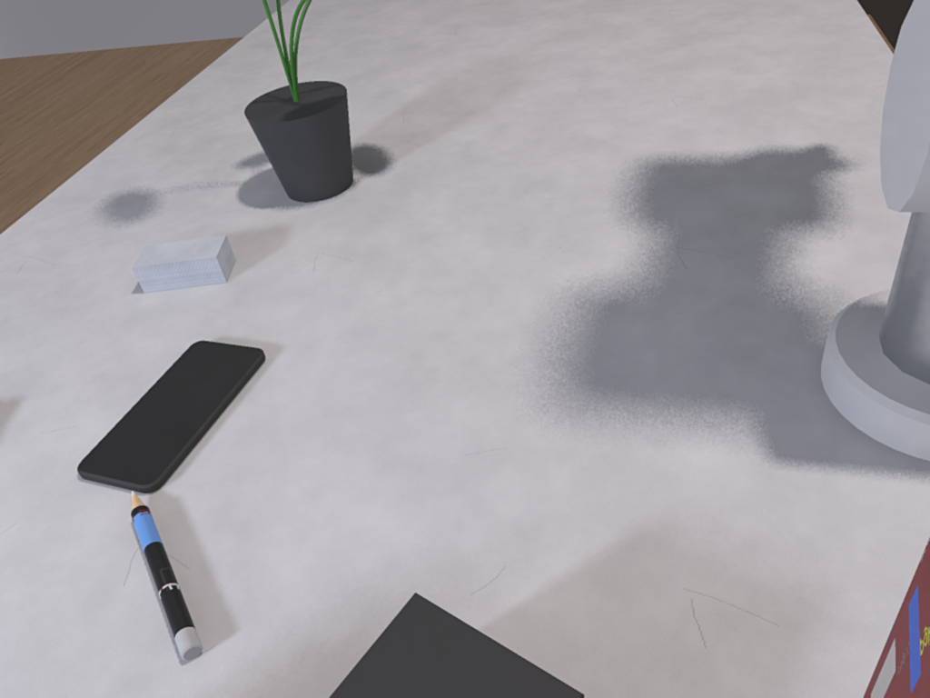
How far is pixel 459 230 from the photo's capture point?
0.715 metres

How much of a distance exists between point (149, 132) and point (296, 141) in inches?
16.24

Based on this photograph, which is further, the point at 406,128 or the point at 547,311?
the point at 406,128

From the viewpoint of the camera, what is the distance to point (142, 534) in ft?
1.515

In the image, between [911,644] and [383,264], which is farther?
[383,264]

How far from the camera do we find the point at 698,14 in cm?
110.1

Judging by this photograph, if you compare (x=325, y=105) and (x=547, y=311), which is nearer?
(x=547, y=311)

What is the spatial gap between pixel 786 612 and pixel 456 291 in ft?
1.183

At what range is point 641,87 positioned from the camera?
3.021ft

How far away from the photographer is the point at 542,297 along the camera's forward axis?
61.3 cm

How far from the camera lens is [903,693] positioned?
0.654 ft

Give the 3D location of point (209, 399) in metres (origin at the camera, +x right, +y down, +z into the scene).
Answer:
(-0.192, 0.038, 0.558)

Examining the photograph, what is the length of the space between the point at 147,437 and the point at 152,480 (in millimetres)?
45

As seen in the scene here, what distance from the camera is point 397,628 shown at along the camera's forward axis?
33.4cm

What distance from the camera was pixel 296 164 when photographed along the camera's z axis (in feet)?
2.521

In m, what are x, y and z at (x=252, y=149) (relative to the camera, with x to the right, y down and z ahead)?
(-0.269, -0.252, 0.943)

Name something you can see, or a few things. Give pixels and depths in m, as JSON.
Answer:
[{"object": "block", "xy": [184, 264], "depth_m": 0.687}, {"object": "phone", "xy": [171, 417], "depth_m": 0.548}]

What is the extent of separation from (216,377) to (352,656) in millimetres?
268
